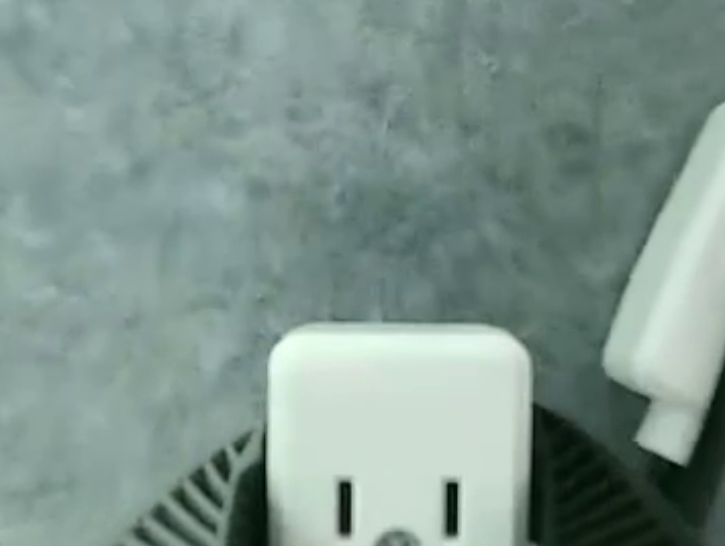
**Is it more than 10 cm from the camera to point x=154, y=371? Answer in JSON.**
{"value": true}

**what is distance between point x=62, y=309 and the white socket at pixel x=397, y=534
I need it in cm. Answer in JSON.**
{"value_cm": 8.0}

**How far does point x=311, y=88 lie from the point of view of this shot? I need it in cm. Answer in JSON.**
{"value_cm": 15.3}

**Please report the distance between the lens and point x=562, y=362. I need it in cm. Answer in JSON.**
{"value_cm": 16.1}

**Tell me which of point x=446, y=250 and the white socket at pixel x=397, y=534 is more distant from the lens. Answer in JSON.**
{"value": "point x=446, y=250"}

**Tell me the distance from the viewpoint to point x=64, y=499. I need it in cm. Answer in JSON.**
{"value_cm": 17.0}

**Estimate how far from the lens point x=62, y=309 is. I need it in cm. Answer in JSON.**
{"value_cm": 16.2}

